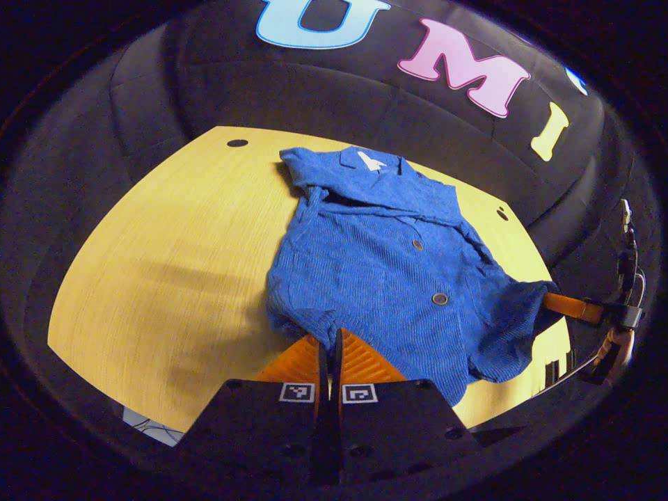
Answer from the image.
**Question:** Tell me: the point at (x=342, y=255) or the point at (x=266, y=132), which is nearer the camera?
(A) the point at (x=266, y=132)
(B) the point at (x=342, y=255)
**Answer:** B

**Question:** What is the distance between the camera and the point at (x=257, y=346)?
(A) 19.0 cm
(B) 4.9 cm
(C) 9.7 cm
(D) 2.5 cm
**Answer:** A

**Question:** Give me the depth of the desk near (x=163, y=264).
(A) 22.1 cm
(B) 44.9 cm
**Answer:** A

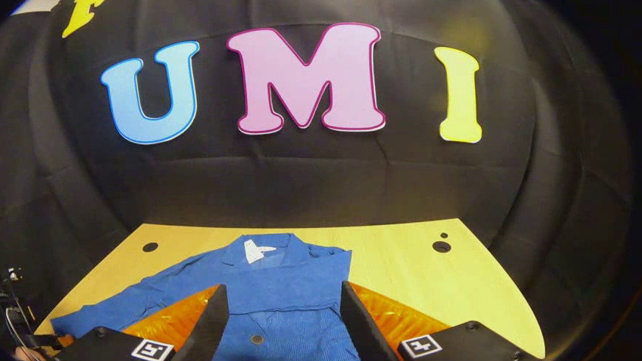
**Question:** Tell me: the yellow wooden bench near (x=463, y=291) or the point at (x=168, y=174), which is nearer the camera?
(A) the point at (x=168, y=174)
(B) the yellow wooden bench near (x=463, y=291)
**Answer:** B

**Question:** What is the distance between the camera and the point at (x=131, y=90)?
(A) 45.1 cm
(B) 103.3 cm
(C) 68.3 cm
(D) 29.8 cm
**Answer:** A

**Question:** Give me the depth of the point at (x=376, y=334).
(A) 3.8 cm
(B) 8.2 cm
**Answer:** B

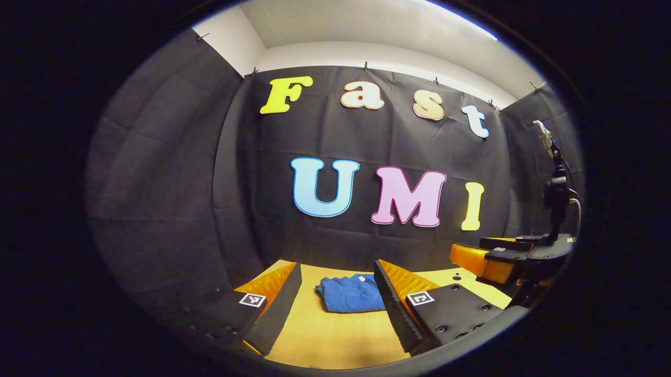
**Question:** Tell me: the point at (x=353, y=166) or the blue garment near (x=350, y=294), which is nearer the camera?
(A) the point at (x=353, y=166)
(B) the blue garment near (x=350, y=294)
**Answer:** B

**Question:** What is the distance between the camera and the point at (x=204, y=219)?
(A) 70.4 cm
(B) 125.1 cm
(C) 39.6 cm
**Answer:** A

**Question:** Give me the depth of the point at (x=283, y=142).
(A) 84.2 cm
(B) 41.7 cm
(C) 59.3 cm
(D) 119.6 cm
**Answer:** A

